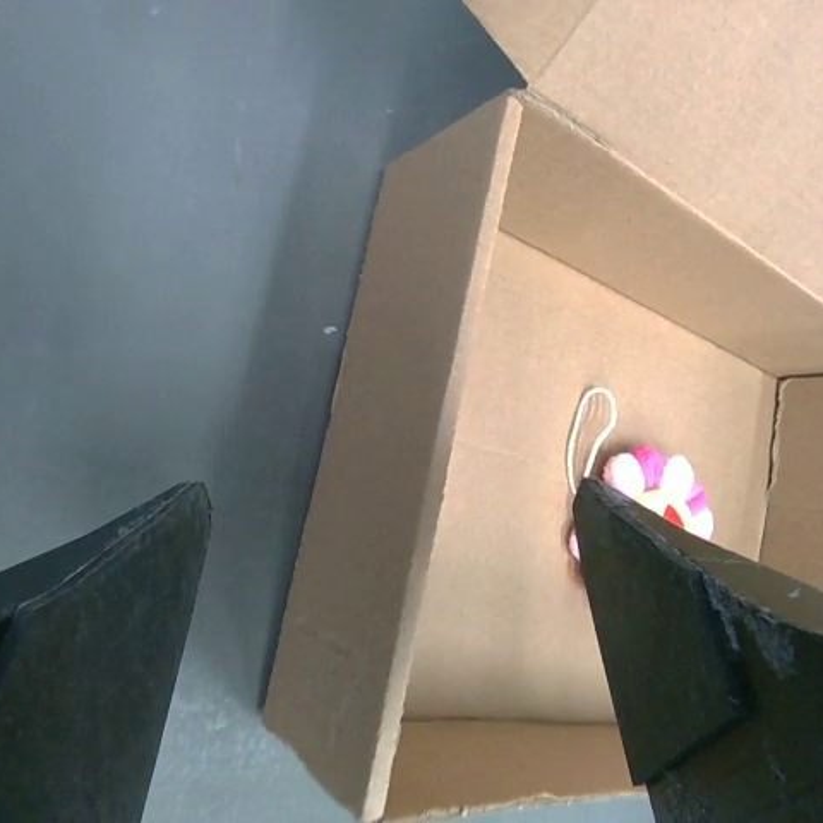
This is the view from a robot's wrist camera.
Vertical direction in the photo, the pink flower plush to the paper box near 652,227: up.
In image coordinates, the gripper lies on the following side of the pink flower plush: left.
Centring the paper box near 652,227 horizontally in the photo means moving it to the left.
